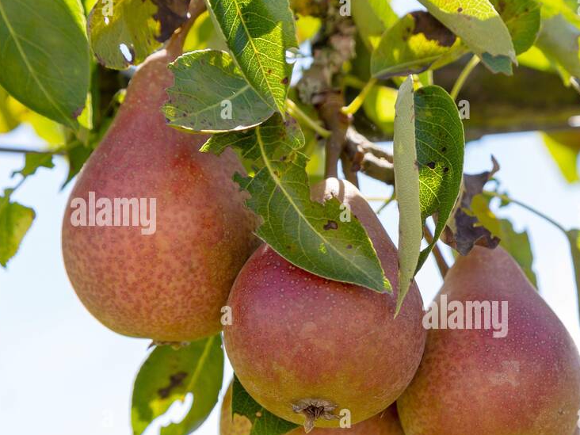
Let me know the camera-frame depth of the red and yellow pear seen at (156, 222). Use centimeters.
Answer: 50.7
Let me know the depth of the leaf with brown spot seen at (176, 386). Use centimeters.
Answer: 59.8
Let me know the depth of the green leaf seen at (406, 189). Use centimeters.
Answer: 46.6
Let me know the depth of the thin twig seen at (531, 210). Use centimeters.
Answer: 60.2
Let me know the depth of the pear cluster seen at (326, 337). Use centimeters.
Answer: 48.9
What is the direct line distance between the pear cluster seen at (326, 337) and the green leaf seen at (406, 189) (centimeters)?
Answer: 5.7
